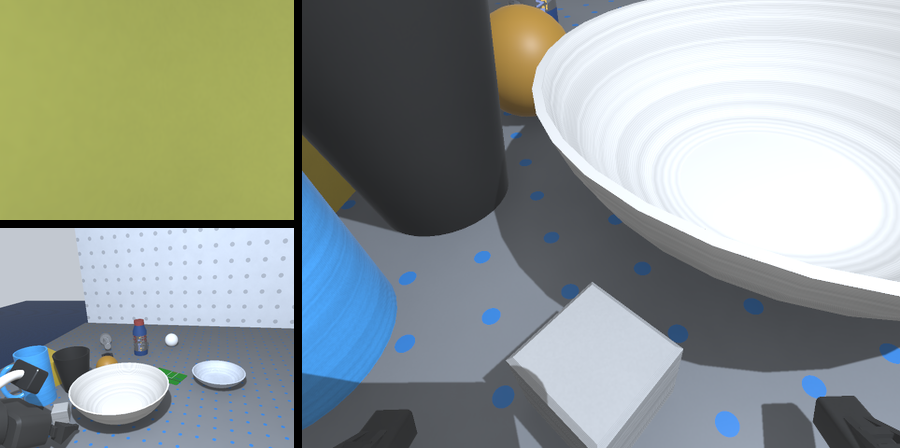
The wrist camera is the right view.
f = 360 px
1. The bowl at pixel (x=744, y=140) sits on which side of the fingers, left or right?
right
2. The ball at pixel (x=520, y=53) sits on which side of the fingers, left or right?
left
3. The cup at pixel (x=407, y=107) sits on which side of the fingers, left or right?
left
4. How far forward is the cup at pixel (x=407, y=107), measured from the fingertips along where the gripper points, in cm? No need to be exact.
4 cm
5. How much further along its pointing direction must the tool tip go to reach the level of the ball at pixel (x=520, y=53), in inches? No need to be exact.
5 in
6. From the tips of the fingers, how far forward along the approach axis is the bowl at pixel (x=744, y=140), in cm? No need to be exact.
12 cm
